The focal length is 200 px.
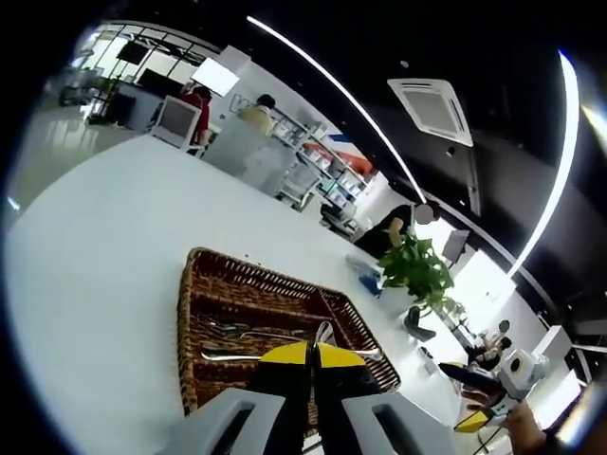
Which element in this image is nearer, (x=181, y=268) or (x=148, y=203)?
(x=181, y=268)

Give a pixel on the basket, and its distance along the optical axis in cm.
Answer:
[186, 313], 15.8 cm

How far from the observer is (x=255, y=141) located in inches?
36.04

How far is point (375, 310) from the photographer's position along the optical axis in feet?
2.135

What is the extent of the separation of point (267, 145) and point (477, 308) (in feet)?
15.610

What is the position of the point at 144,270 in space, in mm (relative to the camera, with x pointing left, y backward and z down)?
(232, -199, 34)

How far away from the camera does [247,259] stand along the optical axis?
15.86 inches

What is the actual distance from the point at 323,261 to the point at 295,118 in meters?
4.424

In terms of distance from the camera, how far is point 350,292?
639 millimetres

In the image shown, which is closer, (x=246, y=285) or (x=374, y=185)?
(x=246, y=285)

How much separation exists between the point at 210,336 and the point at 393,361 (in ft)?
1.463

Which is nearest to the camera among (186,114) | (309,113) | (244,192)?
(244,192)

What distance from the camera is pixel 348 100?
3172 millimetres

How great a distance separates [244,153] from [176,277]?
0.863m

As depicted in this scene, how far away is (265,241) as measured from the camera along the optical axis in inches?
20.95

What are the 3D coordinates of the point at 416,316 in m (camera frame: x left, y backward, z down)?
(-0.422, -0.714, 0.291)

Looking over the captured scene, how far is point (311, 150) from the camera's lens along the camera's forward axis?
4.197 metres

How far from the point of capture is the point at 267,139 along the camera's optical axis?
3.094ft

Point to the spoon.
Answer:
[325,334]
